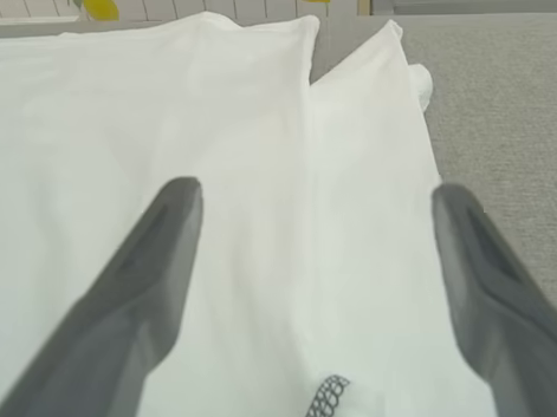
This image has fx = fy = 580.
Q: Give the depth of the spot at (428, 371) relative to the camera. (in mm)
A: It's roughly 195 millimeters from the lens.
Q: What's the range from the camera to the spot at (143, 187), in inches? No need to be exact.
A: 10 inches.
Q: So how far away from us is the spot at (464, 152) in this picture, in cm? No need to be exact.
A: About 27 centimeters.
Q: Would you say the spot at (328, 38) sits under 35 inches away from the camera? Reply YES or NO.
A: YES.
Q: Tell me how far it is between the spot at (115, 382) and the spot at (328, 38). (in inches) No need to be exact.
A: ~13 inches
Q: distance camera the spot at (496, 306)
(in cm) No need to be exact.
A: Depth: 8 centimeters.
